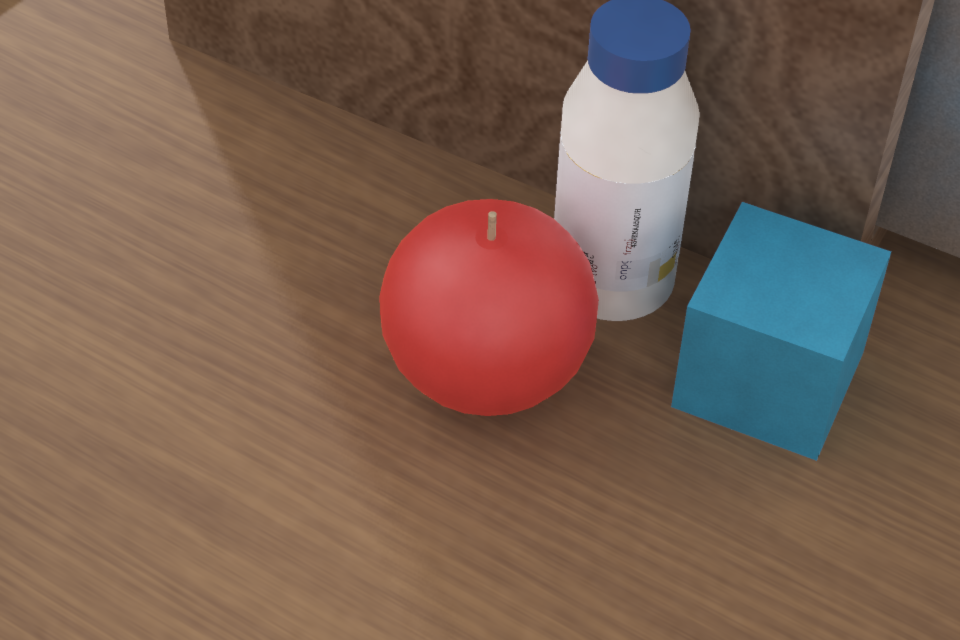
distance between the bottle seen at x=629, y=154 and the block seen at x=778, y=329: 70 millimetres.
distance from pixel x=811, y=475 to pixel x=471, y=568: 113 millimetres.
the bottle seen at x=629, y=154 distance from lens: 566 millimetres.
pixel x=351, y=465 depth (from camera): 582 millimetres.
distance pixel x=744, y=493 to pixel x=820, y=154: 110 millimetres.
